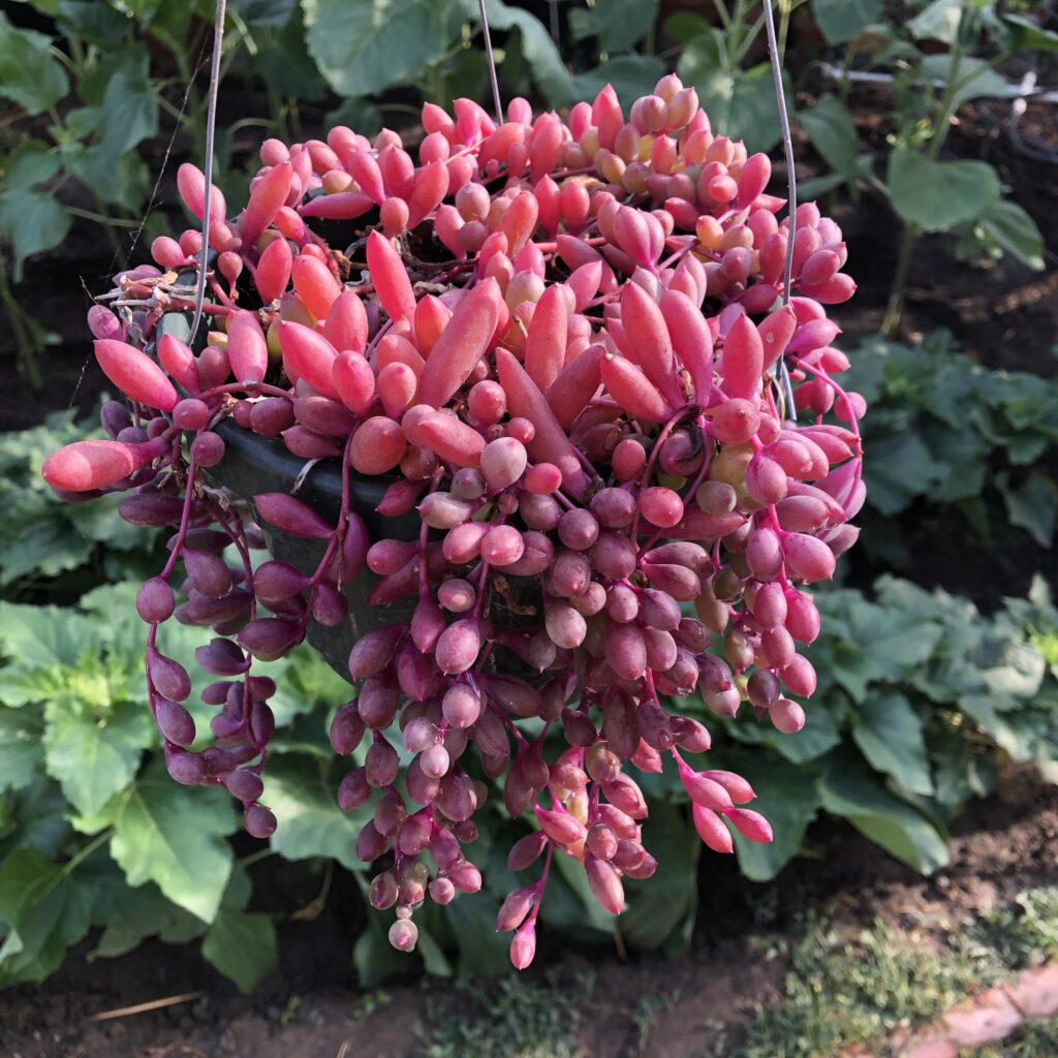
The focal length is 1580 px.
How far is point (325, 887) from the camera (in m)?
0.944
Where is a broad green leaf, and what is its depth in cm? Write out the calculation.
Pixel: (173, 839)
Edge pixels: (127, 787), (221, 895)
Apparent size = √((221 - 127)² + (895 - 787)²) = 143 px
True size ≈ 7.4 cm
Depth = focal length · true size / apparent size = 1580 · 7.4 / 143 = 81.8 cm
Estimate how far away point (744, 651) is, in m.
0.475
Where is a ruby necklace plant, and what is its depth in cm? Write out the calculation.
Pixel: (514, 470)
Edge pixels: (411, 945), (526, 107)
Apparent size = √((526 - 411)² + (945 - 107)²) = 846 px
True size ≈ 25.2 cm
Depth = focal length · true size / apparent size = 1580 · 25.2 / 846 = 47.1 cm
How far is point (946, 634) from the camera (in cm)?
97.6
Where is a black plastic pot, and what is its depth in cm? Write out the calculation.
Pixel: (322, 496)
Edge pixels: (167, 312), (383, 623)
Apparent size = √((383 - 167)² + (623 - 312)²) = 379 px
True size ≈ 11.4 cm
Depth = focal length · true size / apparent size = 1580 · 11.4 / 379 = 47.5 cm
